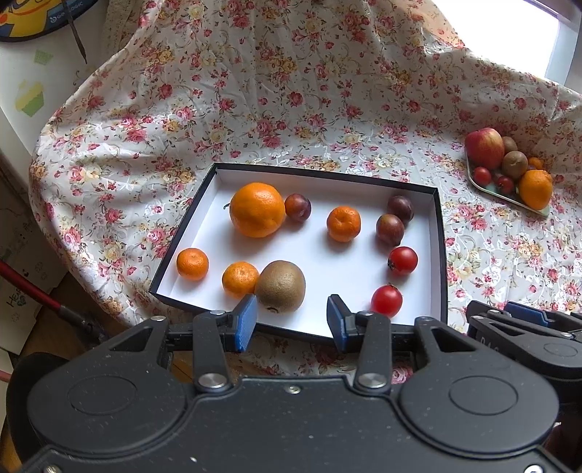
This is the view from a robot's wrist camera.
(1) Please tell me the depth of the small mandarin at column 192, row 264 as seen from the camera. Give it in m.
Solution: about 0.295 m
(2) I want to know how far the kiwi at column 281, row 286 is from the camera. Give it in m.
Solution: about 0.259 m
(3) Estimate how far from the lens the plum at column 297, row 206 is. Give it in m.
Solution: about 0.327 m
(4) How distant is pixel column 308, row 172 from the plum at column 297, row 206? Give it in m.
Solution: about 0.055 m
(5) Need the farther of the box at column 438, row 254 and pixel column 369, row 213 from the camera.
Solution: pixel column 369, row 213
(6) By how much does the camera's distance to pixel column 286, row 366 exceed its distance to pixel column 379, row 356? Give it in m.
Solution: about 0.188 m
